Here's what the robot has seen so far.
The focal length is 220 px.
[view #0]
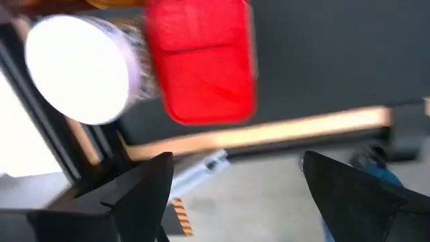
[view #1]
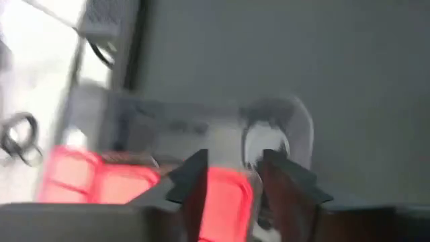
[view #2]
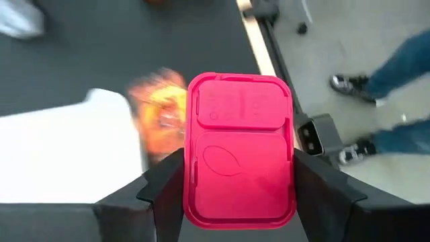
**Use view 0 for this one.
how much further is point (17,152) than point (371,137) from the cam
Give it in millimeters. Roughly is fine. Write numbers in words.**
seventy-two millimetres

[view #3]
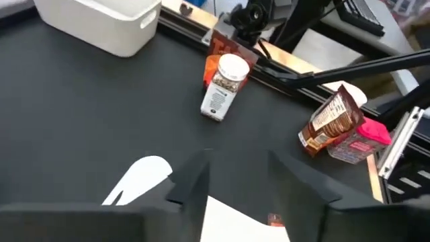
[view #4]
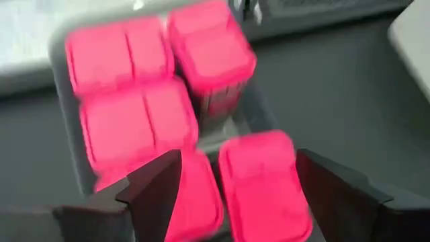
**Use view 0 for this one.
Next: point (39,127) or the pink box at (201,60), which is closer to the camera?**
the pink box at (201,60)

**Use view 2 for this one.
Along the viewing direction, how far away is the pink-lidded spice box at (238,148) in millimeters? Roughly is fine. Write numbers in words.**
eighty-five millimetres

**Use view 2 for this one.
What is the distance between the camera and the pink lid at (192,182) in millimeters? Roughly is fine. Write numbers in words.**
eighty-four millimetres

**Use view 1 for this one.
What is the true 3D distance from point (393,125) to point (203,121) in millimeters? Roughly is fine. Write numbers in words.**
one hundred seventy millimetres

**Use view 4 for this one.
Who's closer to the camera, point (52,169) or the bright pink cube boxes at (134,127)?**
the bright pink cube boxes at (134,127)

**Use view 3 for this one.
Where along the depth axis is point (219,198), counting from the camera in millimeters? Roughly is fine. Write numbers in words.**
two hundred ninety-nine millimetres

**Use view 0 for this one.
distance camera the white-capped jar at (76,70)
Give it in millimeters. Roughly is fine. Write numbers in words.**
ninety-one millimetres

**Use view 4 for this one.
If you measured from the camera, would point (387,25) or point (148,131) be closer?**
point (148,131)

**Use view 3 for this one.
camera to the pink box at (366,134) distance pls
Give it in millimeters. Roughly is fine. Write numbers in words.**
three hundred forty-nine millimetres

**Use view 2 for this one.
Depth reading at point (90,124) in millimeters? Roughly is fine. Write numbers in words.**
two hundred forty-three millimetres

